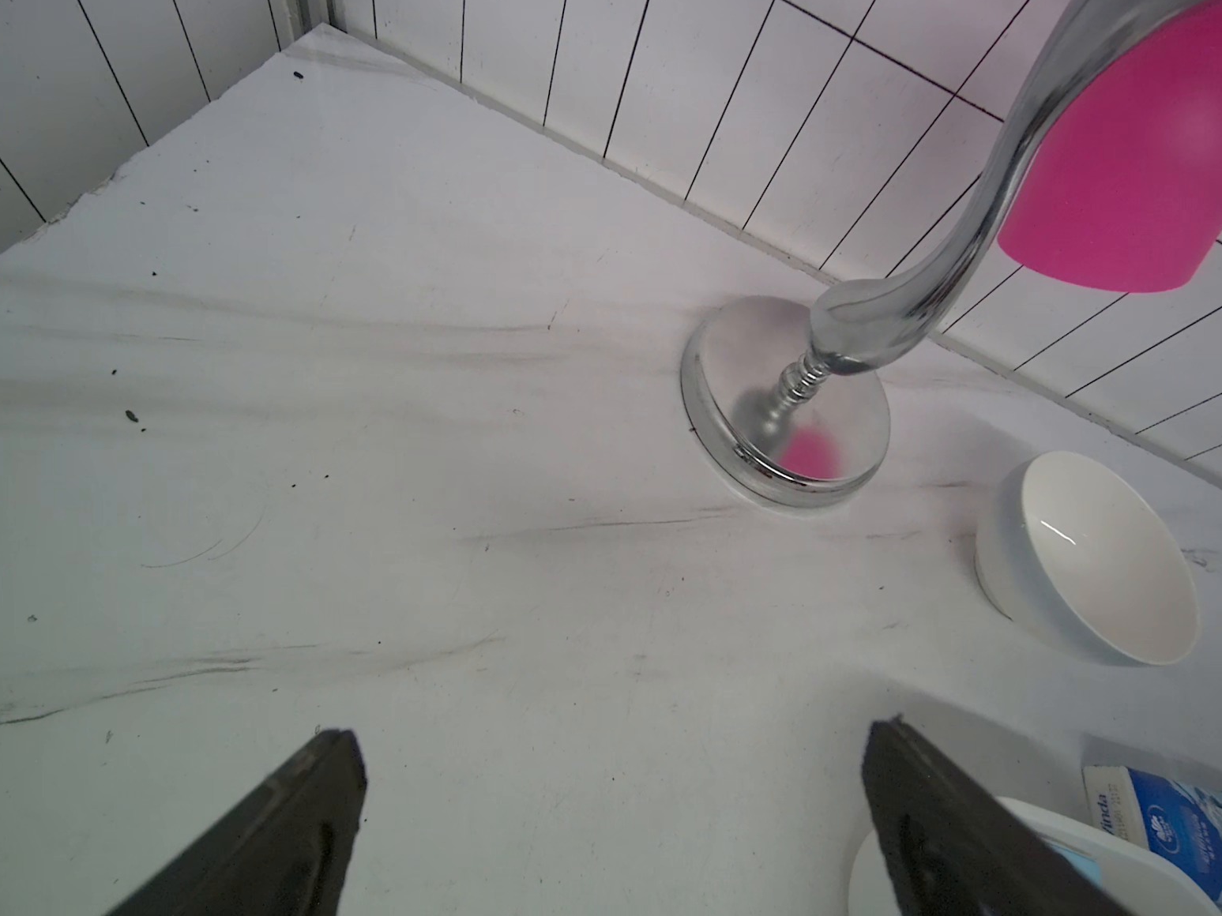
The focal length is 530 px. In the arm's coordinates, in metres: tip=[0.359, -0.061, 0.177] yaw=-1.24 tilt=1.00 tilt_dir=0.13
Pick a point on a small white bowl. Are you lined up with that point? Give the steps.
Small white bowl: at (1080, 560)
Going straight down, the gripper lands at: (479, 750)
Offset right in the picture ≈ 0.378 m
Offset up in the picture ≈ 0.104 m
Picture right, in the arm's axes = (cos(yaw), sin(yaw)) = (cos(-1.24), sin(-1.24)) = (0.325, -0.946)
Picture up, in the arm's axes = (-sin(yaw), cos(yaw)) = (0.946, 0.325)
Move = offset right × picture right + offset up × picture up = 0.378 × (0.325, -0.946) + 0.104 × (0.946, 0.325) = (0.221, -0.324) m
New position = tip + move = (0.359, -0.061) + (0.221, -0.324) = (0.580, -0.385) m
Distance to move = √(0.221² + (-0.324)²) = 0.392 m
Lined up (within 0.02 m)? 0.392 ≥ 0.02, so no
